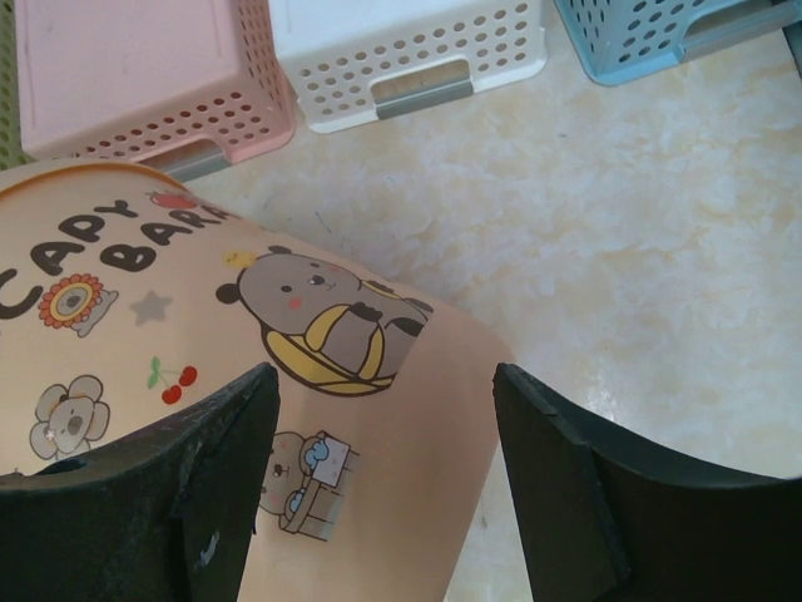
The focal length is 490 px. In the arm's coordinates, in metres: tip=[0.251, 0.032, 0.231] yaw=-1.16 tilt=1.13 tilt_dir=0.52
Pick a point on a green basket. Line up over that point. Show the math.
Green basket: pixel (13, 156)
Spot straight below the gripper: (458, 405)
Offset right in the picture ≈ -0.365 m
Offset up in the picture ≈ 0.205 m
Picture right, in the arm's axes = (cos(yaw), sin(yaw)) = (cos(-1.16), sin(-1.16)) = (0.399, -0.917)
Picture up, in the arm's axes = (-sin(yaw), cos(yaw)) = (0.917, 0.399)
Move = offset right * picture right + offset up * picture up = -0.365 * (0.399, -0.917) + 0.205 * (0.917, 0.399) = (0.042, 0.417) m
Goal = tip + move = (0.251, 0.032) + (0.042, 0.417) = (0.293, 0.449) m
Distance to move = sqrt(0.042^2 + 0.417^2) = 0.419 m
Already lined up (within 0.02 m)? 0.419 >= 0.02, so no
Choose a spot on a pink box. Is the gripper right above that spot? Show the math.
Pink box: pixel (145, 80)
Spot straight below the gripper: (458, 405)
Offset right in the picture ≈ -0.222 m
Offset up in the picture ≈ 0.237 m
Picture right, in the arm's axes = (cos(yaw), sin(yaw)) = (cos(-1.16), sin(-1.16)) = (0.399, -0.917)
Picture up, in the arm's axes = (-sin(yaw), cos(yaw)) = (0.917, 0.399)
Move = offset right * picture right + offset up * picture up = -0.222 * (0.399, -0.917) + 0.237 * (0.917, 0.399) = (0.129, 0.298) m
Goal = tip + move = (0.251, 0.032) + (0.129, 0.298) = (0.380, 0.330) m
Distance to move = sqrt(0.129^2 + 0.298^2) = 0.325 m
Lined up (within 0.02 m)? 0.325 >= 0.02, so no
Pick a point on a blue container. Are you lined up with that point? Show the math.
Blue container: pixel (624, 40)
Spot straight below the gripper: (458, 405)
Offset right in the picture ≈ 0.130 m
Offset up in the picture ≈ 0.252 m
Picture right, in the arm's axes = (cos(yaw), sin(yaw)) = (cos(-1.16), sin(-1.16)) = (0.399, -0.917)
Picture up, in the arm's axes = (-sin(yaw), cos(yaw)) = (0.917, 0.399)
Move = offset right * picture right + offset up * picture up = 0.130 * (0.399, -0.917) + 0.252 * (0.917, 0.399) = (0.283, -0.019) m
Goal = tip + move = (0.251, 0.032) + (0.283, -0.019) = (0.534, 0.013) m
Distance to move = sqrt(0.283^2 + (-0.019)^2) = 0.284 m
Lined up (within 0.02 m)? 0.284 >= 0.02, so no
